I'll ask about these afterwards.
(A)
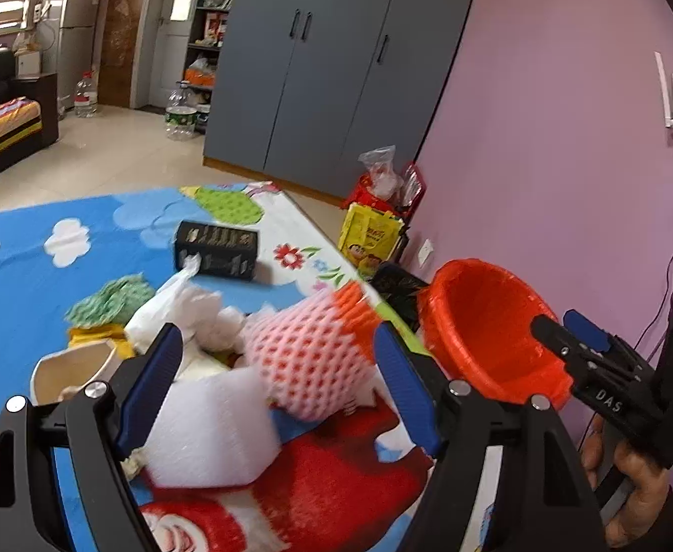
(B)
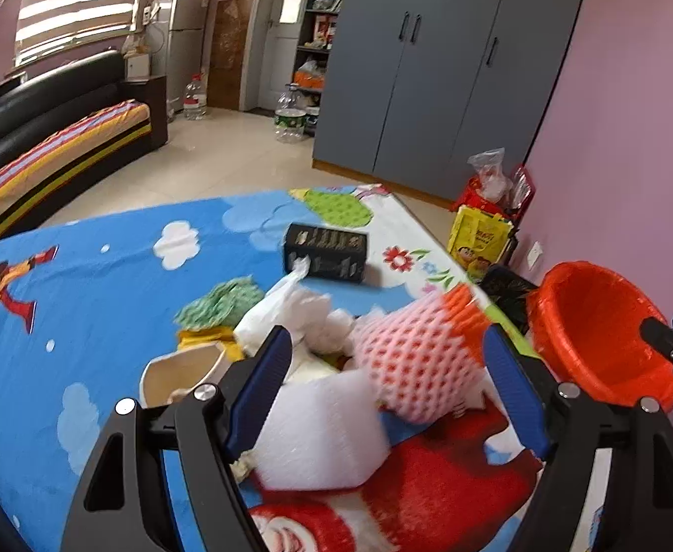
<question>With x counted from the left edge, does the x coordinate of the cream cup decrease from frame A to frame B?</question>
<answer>No.</answer>
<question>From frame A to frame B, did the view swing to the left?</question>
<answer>Yes.</answer>
